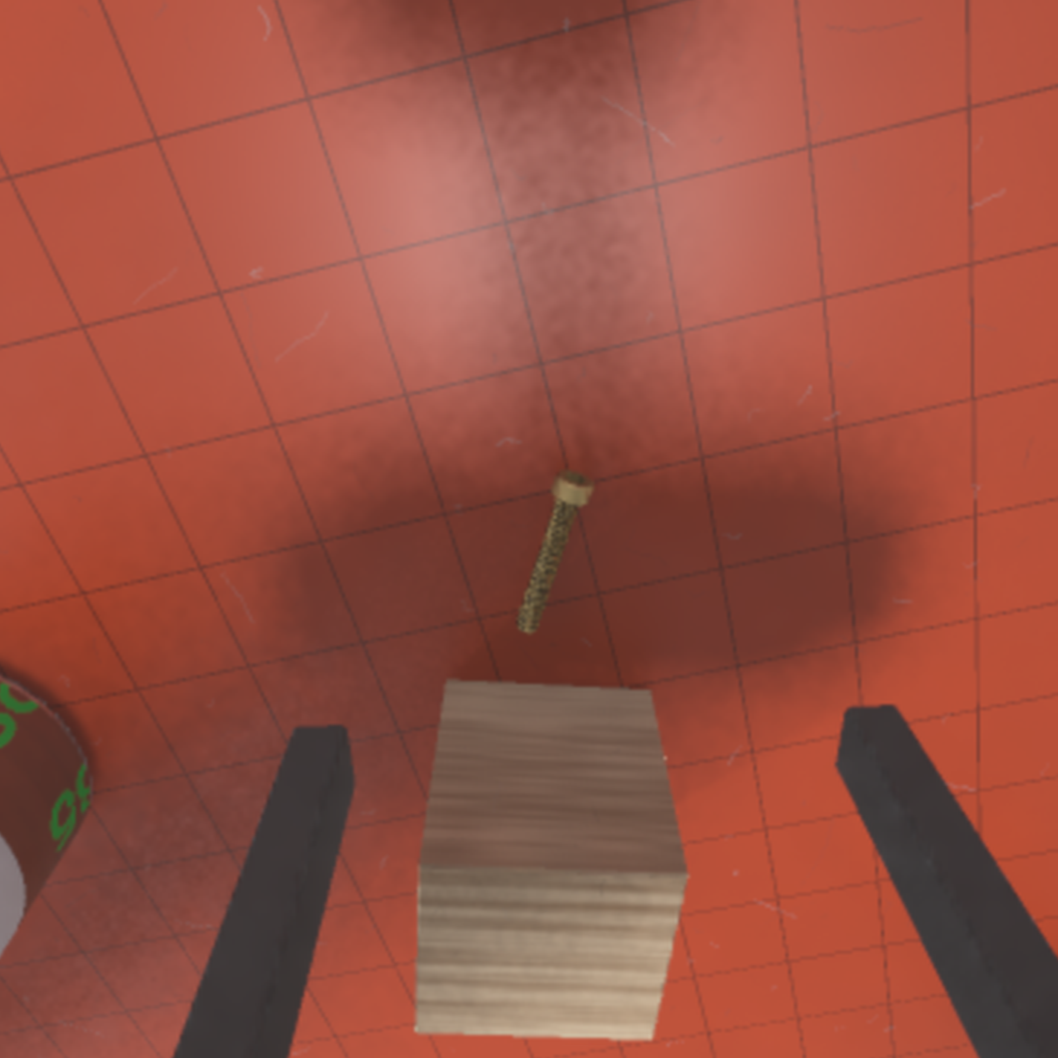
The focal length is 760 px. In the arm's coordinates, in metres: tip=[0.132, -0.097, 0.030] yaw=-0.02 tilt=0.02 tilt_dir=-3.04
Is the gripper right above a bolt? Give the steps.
Bolt: pixel (552, 543)
Where the gripper would land: (581, 591)
Offset right in the image ≈ -0.006 m
Offset up in the image ≈ 0.016 m
Image right, in the arm's axes = (cos(yaw), sin(yaw)) = (cos(-0.02), sin(-0.02)) = (1.000, -0.020)
Image up, in the arm's axes = (-sin(yaw), cos(yaw)) = (0.020, 1.000)
Move = offset right × image right + offset up × image up = -0.006 × (1.000, -0.020) + 0.016 × (0.020, 1.000) = (-0.006, 0.016) m
Target = tip + move = (0.132, -0.097) + (-0.006, 0.016) = (0.126, -0.081) m
Length of the move = √((-0.006)² + 0.016²) = 0.017 m
Lined up (within 0.02 m)? 0.017 < 0.02, so yes
